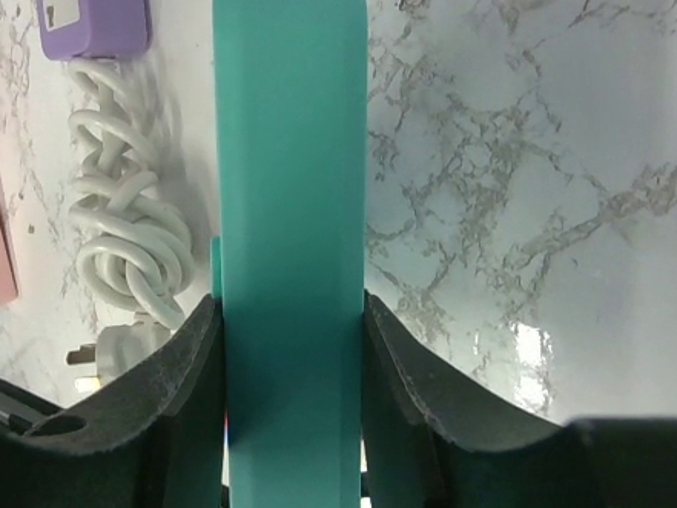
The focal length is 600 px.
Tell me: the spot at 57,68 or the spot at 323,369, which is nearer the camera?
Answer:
spot at 323,369
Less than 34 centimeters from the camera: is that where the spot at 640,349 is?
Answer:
Yes
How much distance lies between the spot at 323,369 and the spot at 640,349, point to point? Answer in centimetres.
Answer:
10.6
